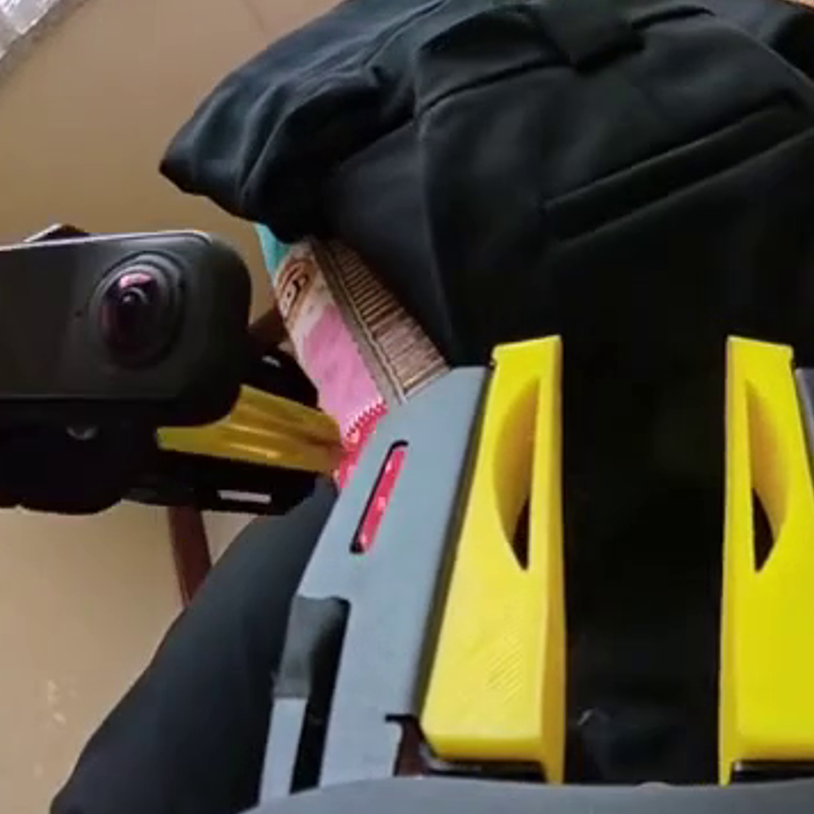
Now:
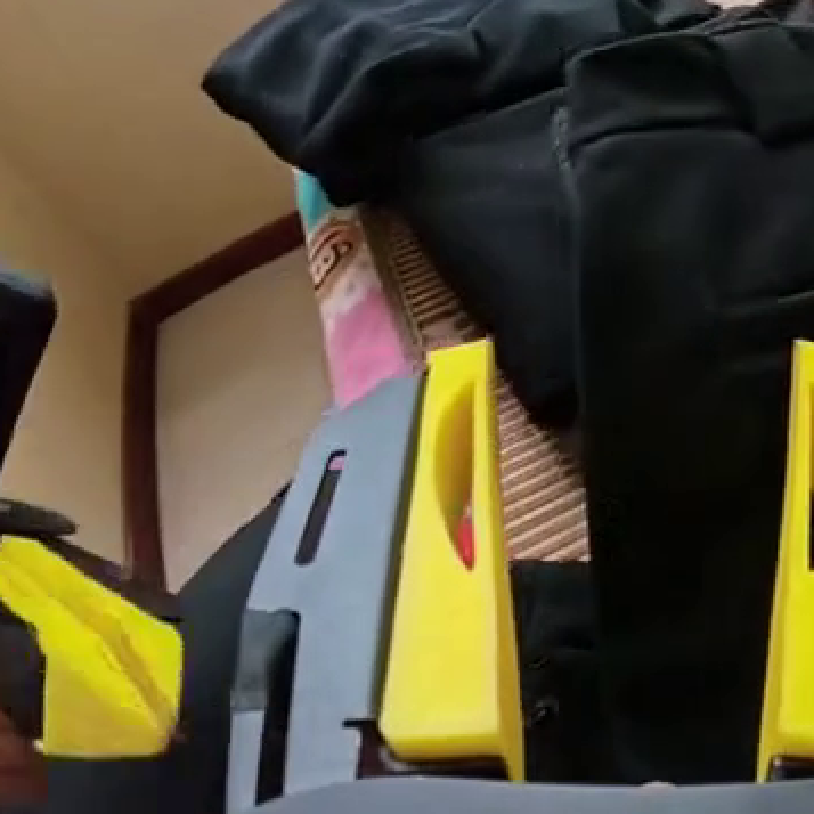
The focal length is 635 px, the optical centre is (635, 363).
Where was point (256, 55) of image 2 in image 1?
[198, 135]
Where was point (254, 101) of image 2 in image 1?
[203, 173]
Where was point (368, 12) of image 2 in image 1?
[286, 75]
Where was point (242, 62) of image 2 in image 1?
[189, 144]
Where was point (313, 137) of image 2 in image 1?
[249, 186]
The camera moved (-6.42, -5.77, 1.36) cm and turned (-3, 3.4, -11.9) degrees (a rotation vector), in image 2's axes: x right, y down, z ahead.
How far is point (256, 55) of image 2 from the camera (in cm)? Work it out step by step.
Match in image 1: (198, 135)
Lens distortion: too large to triangulate
Depth by eye ≈ 40.3 cm
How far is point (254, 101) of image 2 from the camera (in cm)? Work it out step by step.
Match in image 1: (203, 173)
Lens distortion: too large to triangulate
Depth by eye ≈ 39.2 cm
